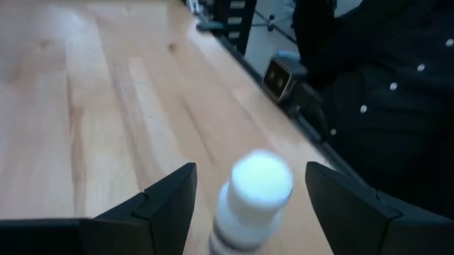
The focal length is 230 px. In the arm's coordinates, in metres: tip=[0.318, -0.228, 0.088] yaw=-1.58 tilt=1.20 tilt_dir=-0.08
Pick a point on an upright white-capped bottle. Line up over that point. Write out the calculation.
Upright white-capped bottle: pixel (252, 195)
Spot straight below the gripper: (250, 170)
Offset right in the image ≈ -0.002 m
Offset up in the image ≈ -0.016 m
Image right, in the arm's axes = (cos(yaw), sin(yaw)) = (cos(-1.58), sin(-1.58)) = (-0.009, -1.000)
Image up, in the arm's axes = (-sin(yaw), cos(yaw)) = (1.000, -0.009)
Move = offset right * image right + offset up * image up = -0.002 * (-0.009, -1.000) + (-0.016) * (1.000, -0.009) = (-0.016, 0.002) m
Goal = tip + move = (0.318, -0.228) + (-0.016, 0.002) = (0.302, -0.226) m
Distance to move = sqrt((-0.016)^2 + 0.002^2) = 0.016 m
Lined up before the move (within 0.02 m)? 0.016 < 0.02, so yes
